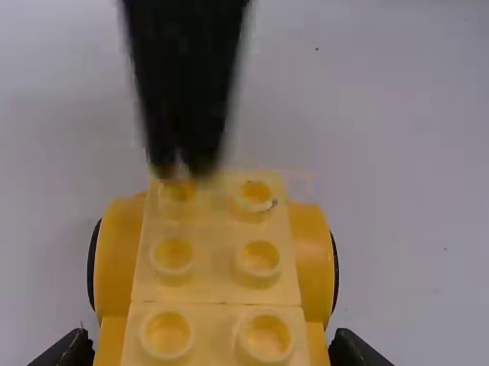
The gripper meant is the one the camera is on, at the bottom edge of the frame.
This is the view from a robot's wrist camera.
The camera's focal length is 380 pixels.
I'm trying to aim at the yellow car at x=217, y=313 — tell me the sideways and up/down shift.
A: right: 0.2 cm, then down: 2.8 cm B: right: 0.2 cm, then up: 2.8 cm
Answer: B
